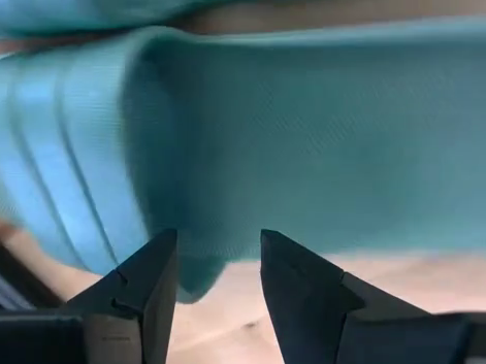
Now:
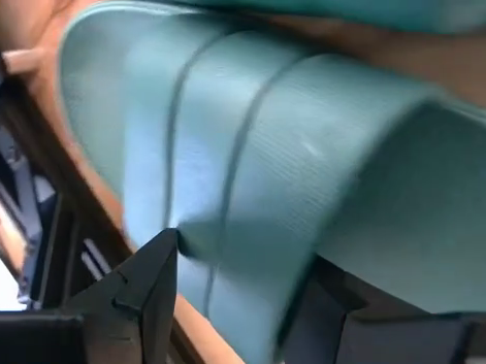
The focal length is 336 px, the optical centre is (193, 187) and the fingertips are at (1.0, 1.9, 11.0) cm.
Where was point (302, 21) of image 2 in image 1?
[70, 37]
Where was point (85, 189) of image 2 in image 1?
out of view
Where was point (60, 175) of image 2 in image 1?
out of view
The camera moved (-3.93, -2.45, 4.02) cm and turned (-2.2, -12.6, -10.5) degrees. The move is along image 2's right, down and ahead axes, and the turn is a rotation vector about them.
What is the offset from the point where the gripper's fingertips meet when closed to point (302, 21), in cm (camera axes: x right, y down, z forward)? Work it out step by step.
Match in image 1: (70, 37)
Lens distortion: small
Corrected for the turn = (70, 37) rotated by (2.2, 12.6, 10.5) degrees = (176, 16)
Parallax in x = 176 - 302 = -126 px
Pixels from centre = 176 - 193 = -17 px
Depth = (focal length · move right - pixels from centre · move ahead) / parallax = (336 · (-3.93) - (-17) · 4.02) / (-126) = (-1320.48 - (-68.34)) / (-126) = -1252.14 / (-126) = 9.9 cm
Right of the camera = (x - centre x) · depth / focal length = (302 - 193) · 9.9 / 336 = 3.2 cm
Down from the camera = (y - centre y) · depth / focal length = (21 - 187) · 9.9 / 336 = -4.9 cm
Offset = (right, down, depth) - fingertips = (3.2, -4.9, 9.9) - (1.0, 1.9, 11.0) = (2.2, -6.8, -1.1) cm
Between the fingers? no
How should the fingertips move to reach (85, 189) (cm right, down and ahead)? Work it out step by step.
Match in image 1: out of view, so can't triangulate
Estimated depth ≈ 20.1 cm
Right of the camera = (x - centre x) · depth / focal length = (85 - 193) · 20.1 / 336 = -6.5 cm
Down from the camera = (y - centre y) · depth / focal length = (189 - 187) · 20.1 / 336 = 0.1 cm
Offset = (right, down, depth) - fingertips = (-6.5, 0.1, 20.1) - (1.0, 1.9, 11.0) = (-7.5, -1.8, 9.1) cm
Between the fingers? no
